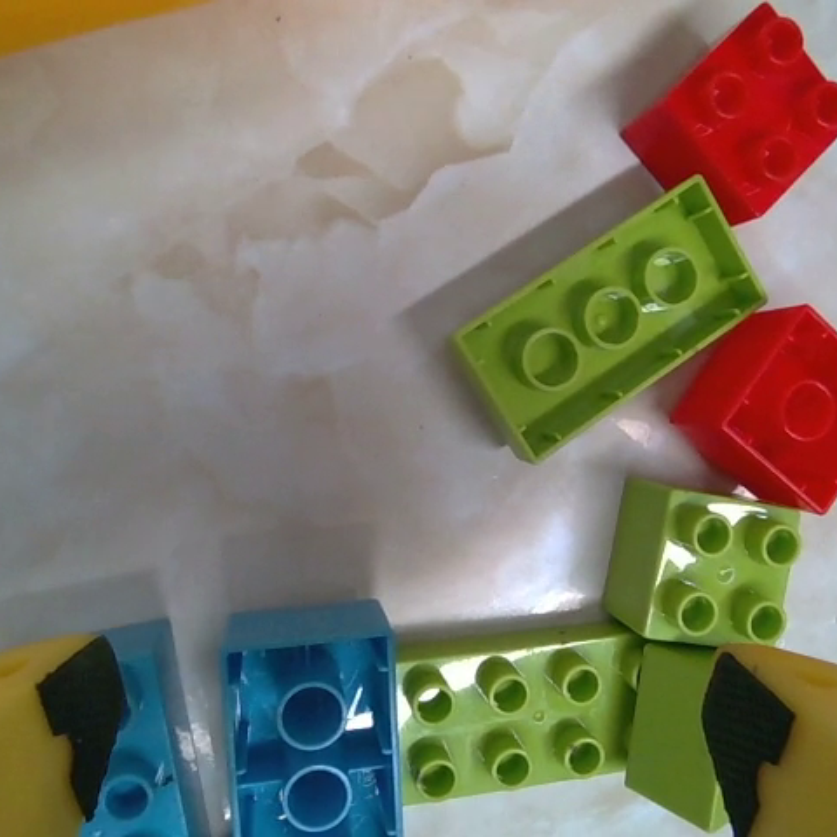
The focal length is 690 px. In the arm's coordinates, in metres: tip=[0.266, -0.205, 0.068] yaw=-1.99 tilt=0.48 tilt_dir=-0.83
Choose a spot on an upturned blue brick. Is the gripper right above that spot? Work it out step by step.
Upturned blue brick: at (309, 724)
Where the gripper would land: (357, 578)
Gap right in the picture ≈ -0.011 m
Gap up in the picture ≈ -0.025 m
Picture right, in the arm's axes = (cos(yaw), sin(yaw)) = (cos(-1.99), sin(-1.99)) = (-0.407, -0.913)
Picture up, in the arm's axes = (-sin(yaw), cos(yaw)) = (0.913, -0.407)
Move = gap right * picture right + gap up * picture up = -0.011 * (-0.407, -0.913) + (-0.025) * (0.913, -0.407) = (-0.018, 0.020) m
New position = tip + move = (0.266, -0.205) + (-0.018, 0.020) = (0.248, -0.185) m
Distance to move = sqrt((-0.018)^2 + 0.020^2) = 0.027 m
Lined up (within 0.02 m)? 0.027 >= 0.02, so no
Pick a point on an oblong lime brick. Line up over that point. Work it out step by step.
Oblong lime brick: at (513, 715)
Where the gripper would land: (357, 578)
Gap right in the picture ≈ 0.031 m
Gap up in the picture ≈ -0.027 m
Picture right, in the arm's axes = (cos(yaw), sin(yaw)) = (cos(-1.99), sin(-1.99)) = (-0.407, -0.913)
Picture up, in the arm's axes = (-sin(yaw), cos(yaw)) = (0.913, -0.407)
Move = gap right * picture right + gap up * picture up = 0.031 * (-0.407, -0.913) + (-0.027) * (0.913, -0.407) = (-0.037, -0.017) m
New position = tip + move = (0.266, -0.205) + (-0.037, -0.017) = (0.229, -0.222) m
Distance to move = sqrt((-0.037)^2 + (-0.017)^2) = 0.041 m
Lined up before moving (within 0.02 m)? 0.041 >= 0.02, so no
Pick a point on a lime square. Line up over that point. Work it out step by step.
Lime square: at (708, 558)
Where the gripper would land: (357, 578)
Gap right in the picture ≈ 0.071 m
Gap up in the picture ≈ 0.005 m
Picture right, in the arm's axes = (cos(yaw), sin(yaw)) = (cos(-1.99), sin(-1.99)) = (-0.407, -0.913)
Picture up, in the arm's axes = (-sin(yaw), cos(yaw)) = (0.913, -0.407)
Move = gap right * picture right + gap up * picture up = 0.071 * (-0.407, -0.913) + 0.005 * (0.913, -0.407) = (-0.024, -0.067) m
New position = tip + move = (0.266, -0.205) + (-0.024, -0.067) = (0.242, -0.272) m
Distance to move = sqrt((-0.024)^2 + (-0.067)^2) = 0.071 m
Lined up before moving (within 0.02 m)? 0.071 >= 0.02, so no
